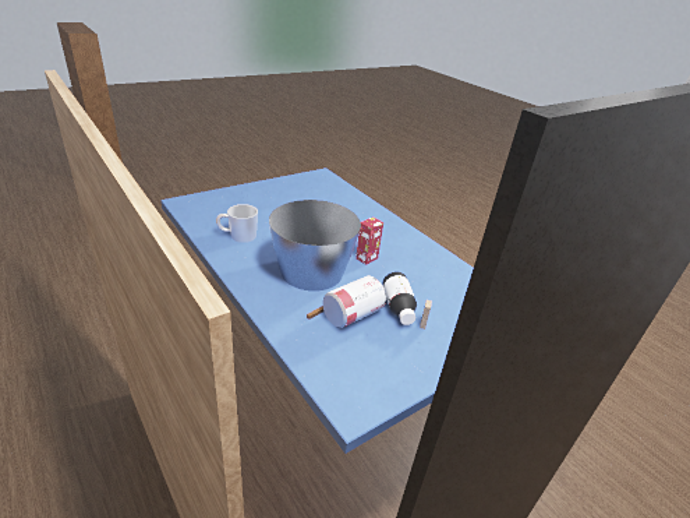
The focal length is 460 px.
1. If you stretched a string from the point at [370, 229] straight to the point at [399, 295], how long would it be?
19 centimeters.
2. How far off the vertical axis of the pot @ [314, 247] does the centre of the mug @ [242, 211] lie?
22 centimeters.
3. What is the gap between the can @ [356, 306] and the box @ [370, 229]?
12 centimeters.
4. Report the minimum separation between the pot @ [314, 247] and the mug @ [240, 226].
10 centimeters.
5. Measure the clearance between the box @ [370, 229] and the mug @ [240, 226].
25 centimeters.
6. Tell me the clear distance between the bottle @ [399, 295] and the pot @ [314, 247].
8 centimeters.
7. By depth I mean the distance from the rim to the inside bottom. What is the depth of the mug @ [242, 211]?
6 centimeters.
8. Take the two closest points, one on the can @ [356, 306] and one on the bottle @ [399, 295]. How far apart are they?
1 centimeter.
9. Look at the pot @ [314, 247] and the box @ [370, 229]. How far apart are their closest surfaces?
3 centimeters.
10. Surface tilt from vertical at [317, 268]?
12°.
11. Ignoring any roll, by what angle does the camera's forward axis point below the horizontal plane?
34°.
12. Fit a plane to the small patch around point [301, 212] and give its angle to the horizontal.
80°.
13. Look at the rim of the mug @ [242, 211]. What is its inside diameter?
6 centimeters.
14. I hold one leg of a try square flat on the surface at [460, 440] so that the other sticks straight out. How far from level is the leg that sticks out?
0°.
